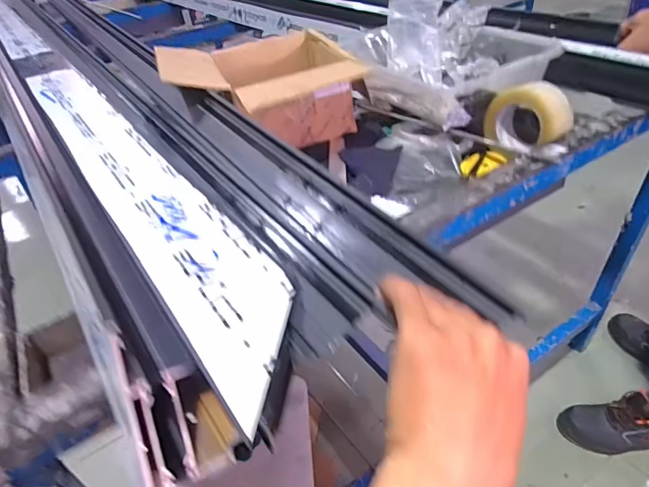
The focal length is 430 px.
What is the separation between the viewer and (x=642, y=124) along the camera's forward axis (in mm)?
702

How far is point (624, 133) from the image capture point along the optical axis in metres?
0.680

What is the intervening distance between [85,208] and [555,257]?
5.601 feet

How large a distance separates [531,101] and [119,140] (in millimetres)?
610

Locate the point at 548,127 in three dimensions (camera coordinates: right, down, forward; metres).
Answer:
(0.340, -0.177, 0.659)

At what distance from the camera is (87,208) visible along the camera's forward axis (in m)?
0.477

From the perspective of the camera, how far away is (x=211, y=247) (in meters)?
0.391

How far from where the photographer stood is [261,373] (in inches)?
11.06

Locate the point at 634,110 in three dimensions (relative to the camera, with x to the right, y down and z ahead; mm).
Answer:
(499, -213, 698)

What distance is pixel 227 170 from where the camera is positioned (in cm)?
50.3

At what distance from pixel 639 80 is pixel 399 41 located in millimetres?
411

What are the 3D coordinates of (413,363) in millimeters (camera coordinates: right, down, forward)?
(46, 63, 227)

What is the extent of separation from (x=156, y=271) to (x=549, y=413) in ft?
3.888

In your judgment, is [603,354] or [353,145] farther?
[603,354]

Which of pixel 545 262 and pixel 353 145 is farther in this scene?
pixel 545 262

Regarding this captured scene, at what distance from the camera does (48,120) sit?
68.8 centimetres

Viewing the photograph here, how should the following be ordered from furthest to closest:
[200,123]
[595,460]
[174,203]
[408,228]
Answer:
1. [595,460]
2. [200,123]
3. [408,228]
4. [174,203]

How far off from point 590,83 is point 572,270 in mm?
1140

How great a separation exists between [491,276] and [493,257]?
82mm

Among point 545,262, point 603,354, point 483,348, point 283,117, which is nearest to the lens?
point 483,348

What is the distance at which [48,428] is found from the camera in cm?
35.1

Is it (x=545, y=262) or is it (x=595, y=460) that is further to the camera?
(x=545, y=262)

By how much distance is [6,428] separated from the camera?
347mm
